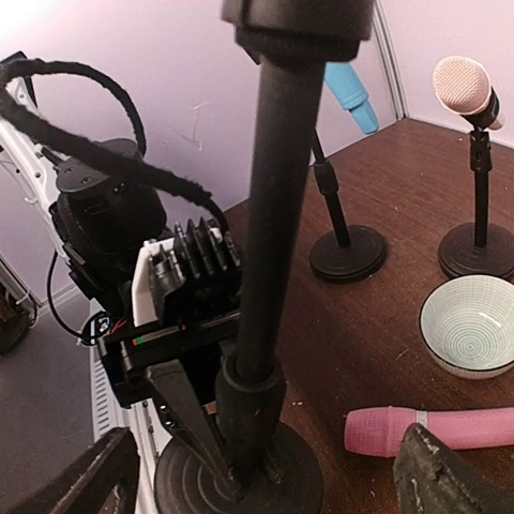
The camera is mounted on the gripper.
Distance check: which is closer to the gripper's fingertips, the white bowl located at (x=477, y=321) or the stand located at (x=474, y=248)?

The white bowl

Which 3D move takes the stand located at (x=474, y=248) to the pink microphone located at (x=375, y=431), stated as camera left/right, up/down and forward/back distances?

6.6 inches to the left, 5.9 inches down, 5.1 inches back

